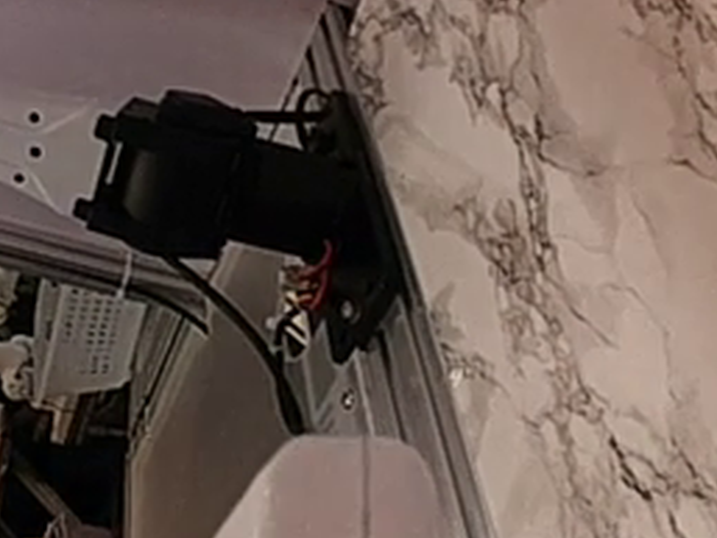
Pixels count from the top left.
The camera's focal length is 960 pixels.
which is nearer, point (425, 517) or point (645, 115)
point (425, 517)

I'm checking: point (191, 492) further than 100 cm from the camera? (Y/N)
N

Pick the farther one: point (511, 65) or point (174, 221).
point (174, 221)

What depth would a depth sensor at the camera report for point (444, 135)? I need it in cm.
47.6 cm

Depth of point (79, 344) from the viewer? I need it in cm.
104.2 cm

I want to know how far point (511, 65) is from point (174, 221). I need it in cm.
19.8 cm

